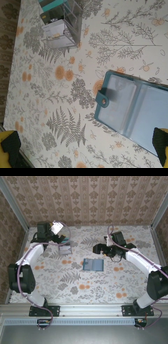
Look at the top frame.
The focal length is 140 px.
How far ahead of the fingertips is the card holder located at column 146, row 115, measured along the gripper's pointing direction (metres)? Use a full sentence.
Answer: The card holder located at column 146, row 115 lies ahead of the gripper tips, along the gripper axis, by 0.105 m.
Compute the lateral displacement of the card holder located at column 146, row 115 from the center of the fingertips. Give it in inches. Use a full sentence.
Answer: Lining my fingers up with the card holder located at column 146, row 115 takes a sideways move of 3.9 in right.
